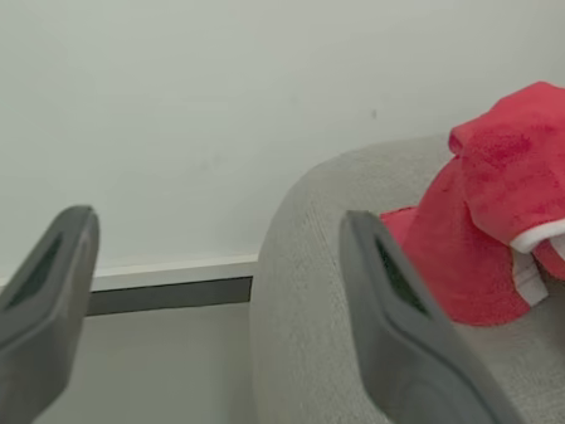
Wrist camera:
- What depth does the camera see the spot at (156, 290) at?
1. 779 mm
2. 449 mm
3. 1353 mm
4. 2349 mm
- 1
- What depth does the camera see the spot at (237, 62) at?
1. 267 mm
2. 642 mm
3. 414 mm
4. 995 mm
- 2
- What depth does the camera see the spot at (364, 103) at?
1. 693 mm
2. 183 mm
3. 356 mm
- 1
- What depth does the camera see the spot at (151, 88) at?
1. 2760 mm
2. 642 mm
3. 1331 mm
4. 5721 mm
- 2
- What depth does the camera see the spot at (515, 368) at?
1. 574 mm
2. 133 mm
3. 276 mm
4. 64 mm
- 3
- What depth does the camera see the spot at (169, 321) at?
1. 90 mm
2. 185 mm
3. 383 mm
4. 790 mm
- 4
